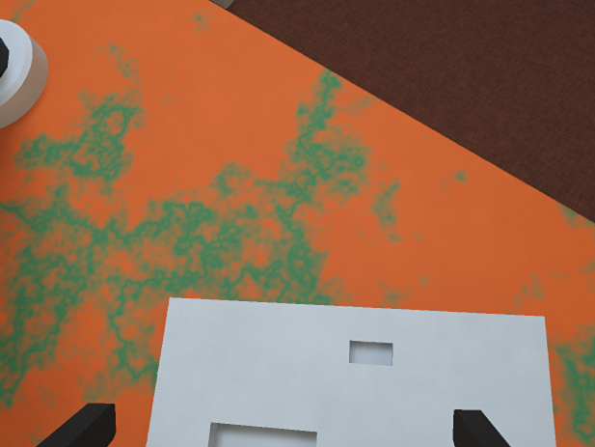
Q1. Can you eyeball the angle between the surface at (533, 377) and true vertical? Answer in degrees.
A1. 90 deg

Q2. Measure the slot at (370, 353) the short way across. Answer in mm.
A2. 12 millimetres

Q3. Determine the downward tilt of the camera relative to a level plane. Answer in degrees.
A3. 70 deg

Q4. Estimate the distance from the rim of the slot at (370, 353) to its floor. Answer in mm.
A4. 7 millimetres

